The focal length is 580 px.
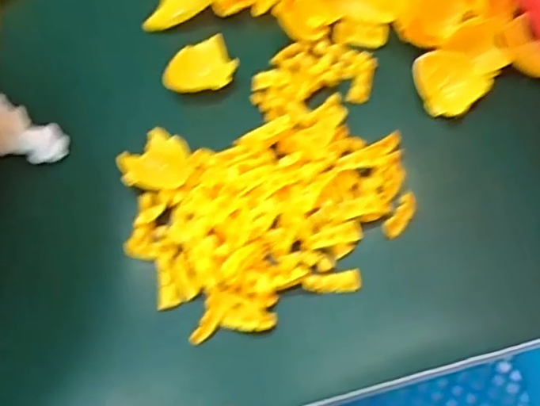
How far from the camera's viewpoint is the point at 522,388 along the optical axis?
406 millimetres

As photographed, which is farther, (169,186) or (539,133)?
(539,133)

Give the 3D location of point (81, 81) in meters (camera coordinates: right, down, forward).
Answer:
(-0.150, -0.097, 0.458)

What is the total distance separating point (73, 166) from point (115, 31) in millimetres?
119

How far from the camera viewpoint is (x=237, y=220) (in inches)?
12.96

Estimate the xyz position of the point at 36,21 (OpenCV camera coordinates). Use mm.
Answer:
(-171, -133, 422)

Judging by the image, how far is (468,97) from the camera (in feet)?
1.20

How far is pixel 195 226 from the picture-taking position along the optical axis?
328 mm

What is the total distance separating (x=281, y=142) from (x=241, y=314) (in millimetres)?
113

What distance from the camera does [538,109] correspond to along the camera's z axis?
1.271 feet

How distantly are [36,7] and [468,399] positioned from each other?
42.0 cm

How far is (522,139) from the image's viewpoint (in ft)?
1.31

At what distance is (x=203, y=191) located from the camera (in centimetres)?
33.8

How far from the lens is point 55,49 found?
438 millimetres

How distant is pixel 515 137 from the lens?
1.325 ft

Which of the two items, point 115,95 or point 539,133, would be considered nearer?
point 539,133

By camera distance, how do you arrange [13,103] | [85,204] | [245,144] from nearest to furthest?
[245,144] < [13,103] < [85,204]

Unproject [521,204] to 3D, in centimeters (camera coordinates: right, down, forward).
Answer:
(18.1, 0.1, 41.5)

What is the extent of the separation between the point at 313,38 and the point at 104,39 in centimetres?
18.1

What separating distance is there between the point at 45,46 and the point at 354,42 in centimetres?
22.9

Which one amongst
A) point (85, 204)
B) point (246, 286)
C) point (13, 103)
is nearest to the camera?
point (246, 286)

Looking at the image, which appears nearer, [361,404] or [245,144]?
[245,144]

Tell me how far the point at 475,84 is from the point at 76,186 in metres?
0.30
